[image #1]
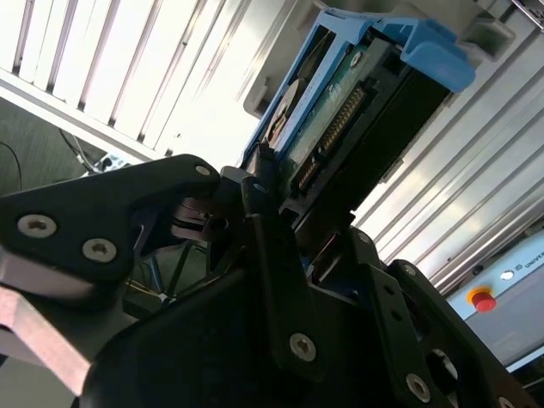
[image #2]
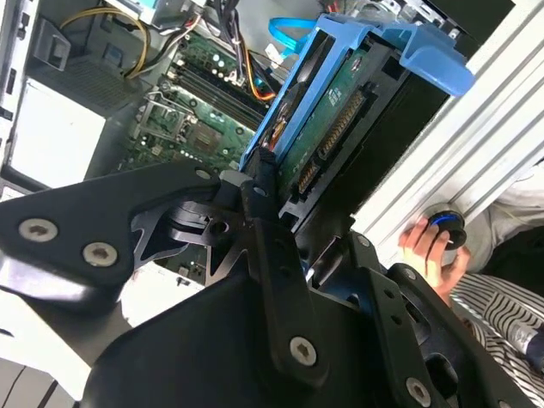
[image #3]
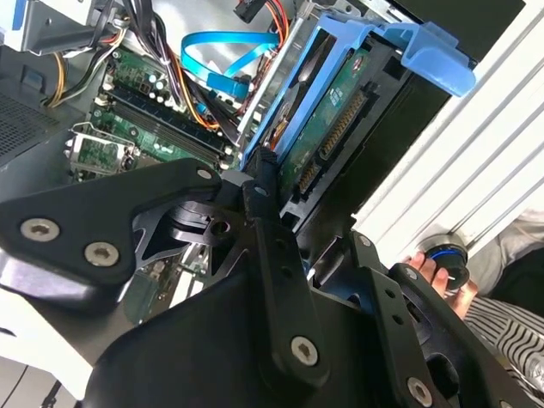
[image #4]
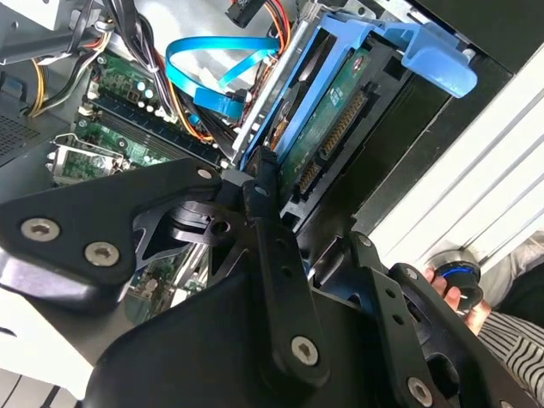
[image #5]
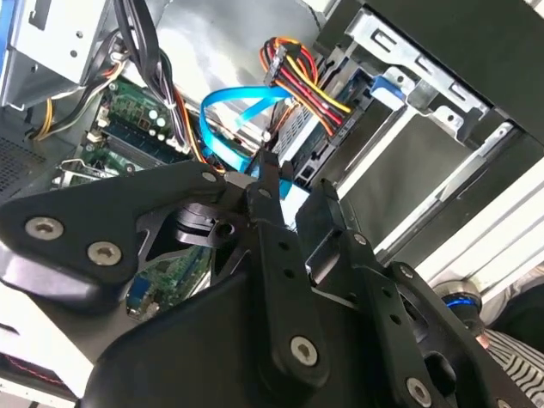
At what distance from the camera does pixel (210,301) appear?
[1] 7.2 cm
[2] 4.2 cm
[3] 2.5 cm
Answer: 1
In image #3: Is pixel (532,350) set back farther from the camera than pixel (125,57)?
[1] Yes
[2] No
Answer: 1
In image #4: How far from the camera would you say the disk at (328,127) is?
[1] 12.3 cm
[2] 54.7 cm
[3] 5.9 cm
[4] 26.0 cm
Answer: 1
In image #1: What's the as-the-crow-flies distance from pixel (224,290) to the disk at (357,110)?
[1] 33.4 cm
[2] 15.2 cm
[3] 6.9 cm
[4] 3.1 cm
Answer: 3
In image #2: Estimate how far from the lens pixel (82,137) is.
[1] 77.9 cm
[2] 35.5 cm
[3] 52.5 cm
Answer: 2
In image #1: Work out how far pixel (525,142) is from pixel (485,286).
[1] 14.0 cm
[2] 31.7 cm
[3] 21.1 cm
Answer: 3
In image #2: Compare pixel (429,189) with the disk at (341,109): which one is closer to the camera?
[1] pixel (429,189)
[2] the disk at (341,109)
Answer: 2
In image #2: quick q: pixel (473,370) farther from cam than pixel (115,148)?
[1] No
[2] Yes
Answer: 1
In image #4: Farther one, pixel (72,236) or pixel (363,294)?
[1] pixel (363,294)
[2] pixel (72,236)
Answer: 1
